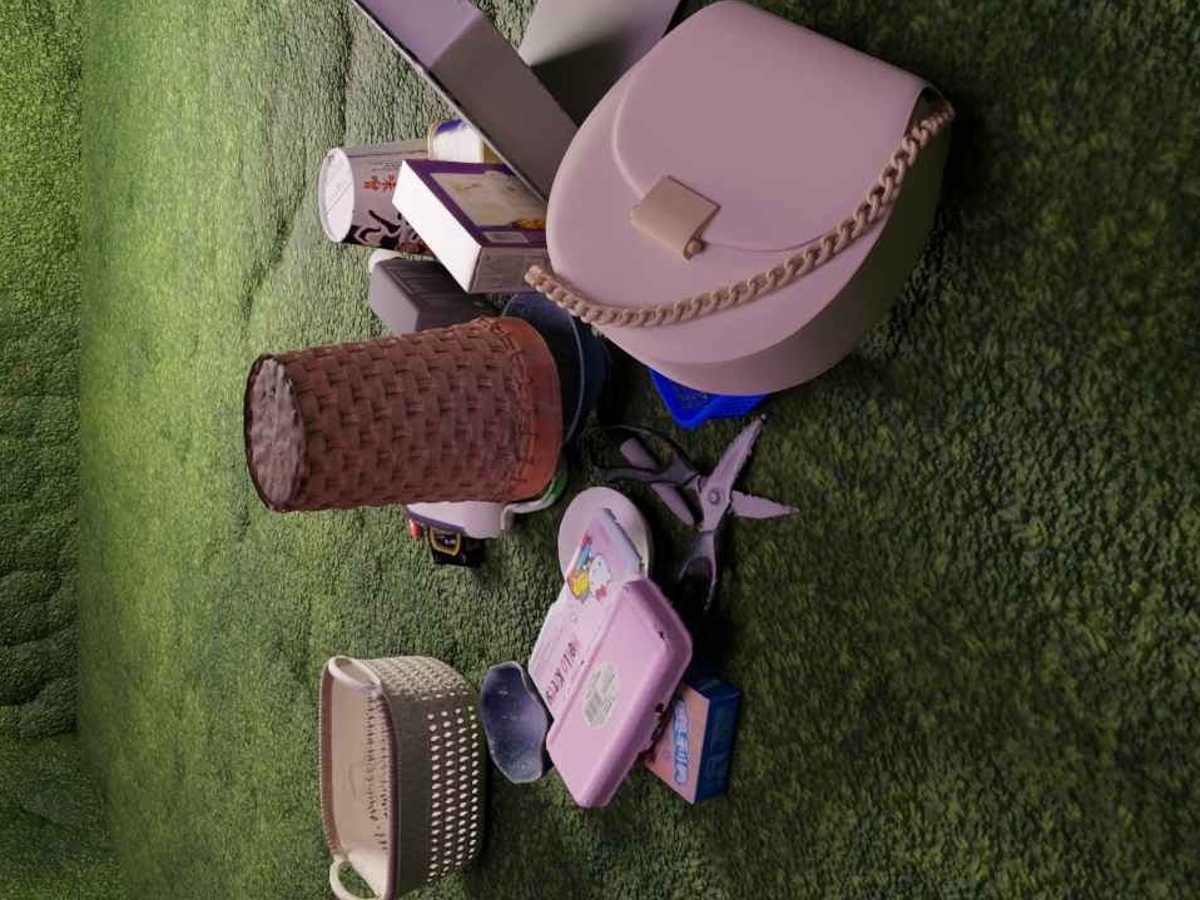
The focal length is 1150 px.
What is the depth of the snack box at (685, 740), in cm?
88.5
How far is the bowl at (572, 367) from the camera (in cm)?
93.1
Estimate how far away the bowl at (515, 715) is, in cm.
102.4
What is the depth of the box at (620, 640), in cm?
88.3
